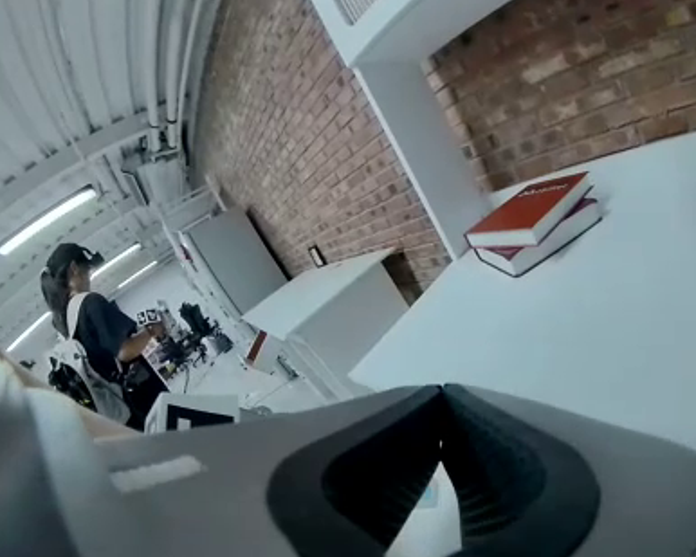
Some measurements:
Input: Give a pixel on a red book, and its distance along the optical axis in inches.
Output: column 534, row 220, 14 in
Input: Point column 516, row 116 is how far from the camera (inches)? A rough figure will do.
Output: Around 21 in.
